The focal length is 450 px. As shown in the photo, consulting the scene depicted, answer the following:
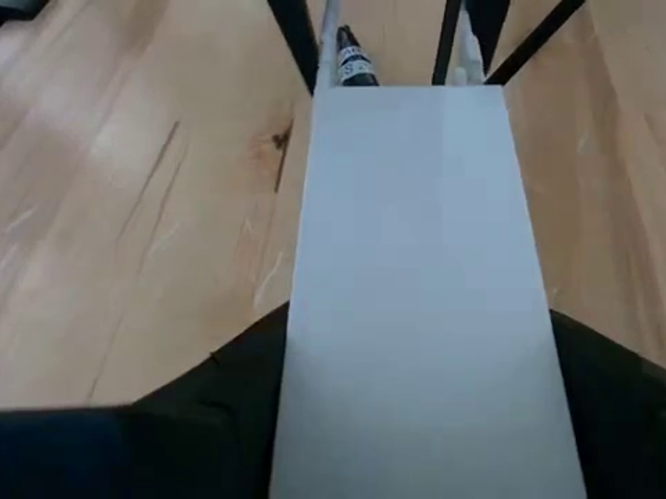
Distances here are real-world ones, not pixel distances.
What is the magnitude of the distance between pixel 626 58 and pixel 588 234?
0.290 ft

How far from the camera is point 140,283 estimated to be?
154 millimetres

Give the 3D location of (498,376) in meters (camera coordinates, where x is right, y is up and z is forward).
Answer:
(0.027, -0.020, 0.070)

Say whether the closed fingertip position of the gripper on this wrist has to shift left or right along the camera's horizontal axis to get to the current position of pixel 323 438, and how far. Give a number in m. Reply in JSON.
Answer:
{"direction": "left", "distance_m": 0.022}

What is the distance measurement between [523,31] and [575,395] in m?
0.170

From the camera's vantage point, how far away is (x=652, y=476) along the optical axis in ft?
0.188

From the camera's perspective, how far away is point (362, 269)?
3.20 inches

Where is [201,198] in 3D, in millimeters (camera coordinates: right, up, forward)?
(-47, 18, 168)

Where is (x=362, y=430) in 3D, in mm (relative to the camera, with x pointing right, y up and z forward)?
(5, -28, 68)

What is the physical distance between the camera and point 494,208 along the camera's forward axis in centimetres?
8.5

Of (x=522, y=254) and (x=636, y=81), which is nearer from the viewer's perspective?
(x=522, y=254)

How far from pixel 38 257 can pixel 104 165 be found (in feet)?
0.139

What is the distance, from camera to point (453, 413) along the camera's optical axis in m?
0.068

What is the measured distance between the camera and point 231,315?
0.142 meters

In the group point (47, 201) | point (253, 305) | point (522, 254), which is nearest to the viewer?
point (522, 254)

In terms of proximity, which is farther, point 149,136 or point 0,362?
point 149,136

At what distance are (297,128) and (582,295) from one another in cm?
11.9

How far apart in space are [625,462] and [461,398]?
2.5 cm

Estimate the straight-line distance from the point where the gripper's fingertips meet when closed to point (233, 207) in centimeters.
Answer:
8.6

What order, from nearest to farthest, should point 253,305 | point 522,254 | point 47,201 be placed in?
1. point 522,254
2. point 253,305
3. point 47,201

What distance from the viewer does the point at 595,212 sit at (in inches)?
5.38

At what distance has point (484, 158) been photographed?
0.091m

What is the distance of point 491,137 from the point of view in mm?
93

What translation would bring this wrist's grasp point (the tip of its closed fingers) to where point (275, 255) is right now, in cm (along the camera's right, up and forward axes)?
(-4.0, 1.7, 4.2)

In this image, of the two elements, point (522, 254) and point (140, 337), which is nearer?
point (522, 254)

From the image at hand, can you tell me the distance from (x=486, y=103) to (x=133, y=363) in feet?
0.400

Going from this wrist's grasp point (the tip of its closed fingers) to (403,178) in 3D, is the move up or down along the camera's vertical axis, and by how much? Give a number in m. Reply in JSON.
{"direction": "up", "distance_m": 0.034}
